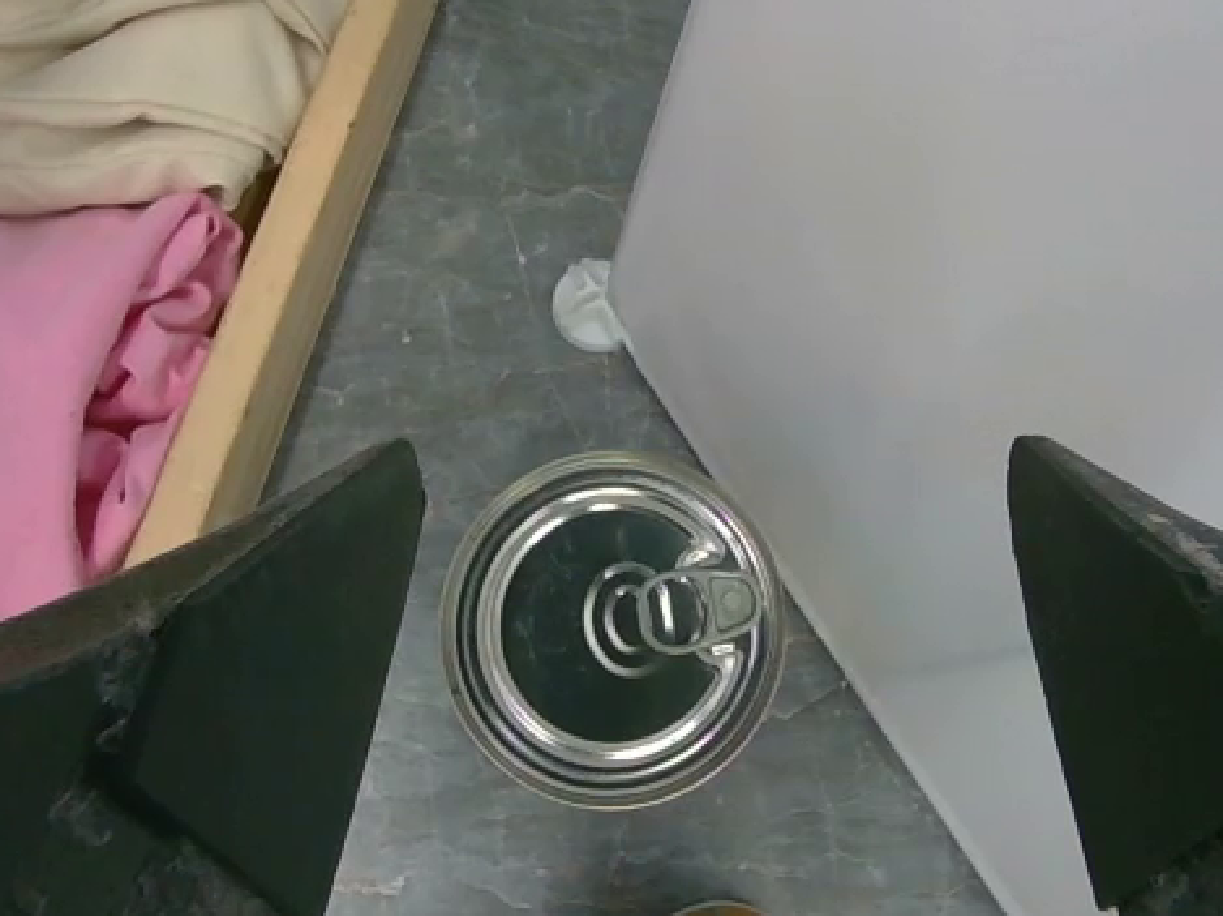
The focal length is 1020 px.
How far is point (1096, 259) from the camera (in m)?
0.165
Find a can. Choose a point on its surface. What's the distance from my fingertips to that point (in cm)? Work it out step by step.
Where the fingertips would meet: pixel (709, 464), depth ≈ 14.9 cm
Can: pixel (614, 596), depth ≈ 25.5 cm
Ahead = object depth - fingertip depth = 25.5 - 14.9 = 10.6 cm
Right of the fingertips ≈ -2.6 cm
Down from the fingertips ≈ 4.7 cm
Distance = √(ahead² + right² + down²) = √(10.6² + (-2.6)² + 4.7²) = 11.9 cm
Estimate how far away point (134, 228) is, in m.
0.307
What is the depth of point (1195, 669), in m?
0.088
